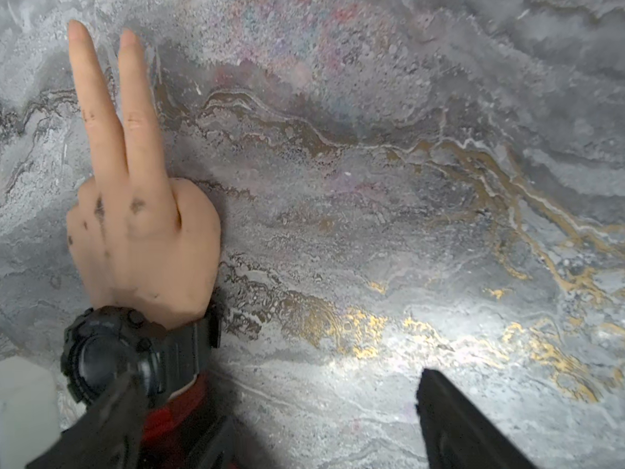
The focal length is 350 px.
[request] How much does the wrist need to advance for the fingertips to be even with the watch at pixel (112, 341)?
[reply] Roughly 6.4 centimeters.
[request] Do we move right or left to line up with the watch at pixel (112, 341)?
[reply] Left.
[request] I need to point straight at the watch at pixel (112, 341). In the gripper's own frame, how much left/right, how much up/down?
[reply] Left: 8.7 centimeters, down: 5.4 centimeters.
